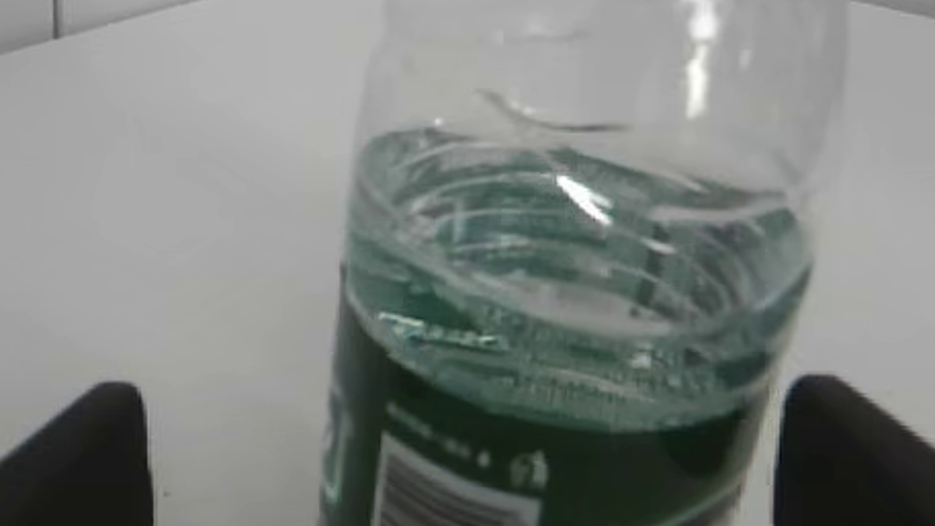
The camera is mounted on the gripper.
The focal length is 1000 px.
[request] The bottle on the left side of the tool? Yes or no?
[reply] no
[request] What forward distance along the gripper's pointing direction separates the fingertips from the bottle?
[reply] 12.8 inches
